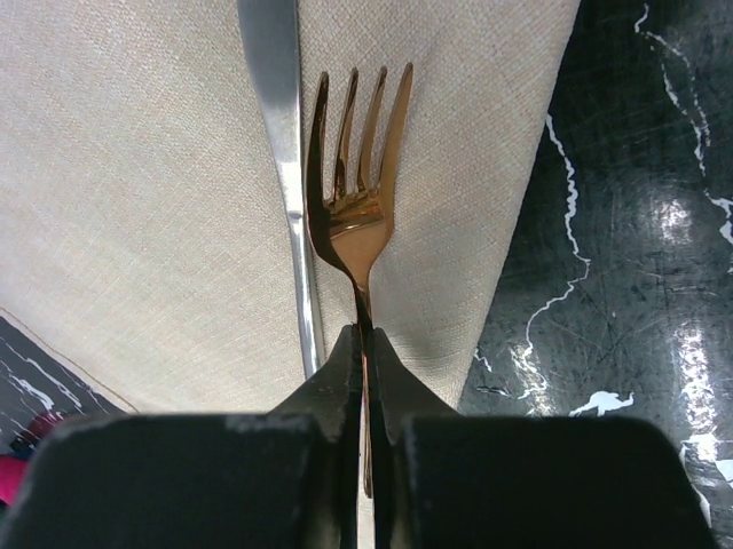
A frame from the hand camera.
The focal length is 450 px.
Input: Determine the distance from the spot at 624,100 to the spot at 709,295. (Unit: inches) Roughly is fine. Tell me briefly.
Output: Just about 2 inches.
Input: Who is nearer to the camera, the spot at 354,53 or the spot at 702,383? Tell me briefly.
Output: The spot at 354,53 is closest.
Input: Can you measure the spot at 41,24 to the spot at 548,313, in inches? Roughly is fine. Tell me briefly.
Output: The distance is about 7 inches.
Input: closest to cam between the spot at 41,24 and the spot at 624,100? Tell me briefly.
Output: I'd say the spot at 624,100.
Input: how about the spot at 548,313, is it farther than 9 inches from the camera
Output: Nope.
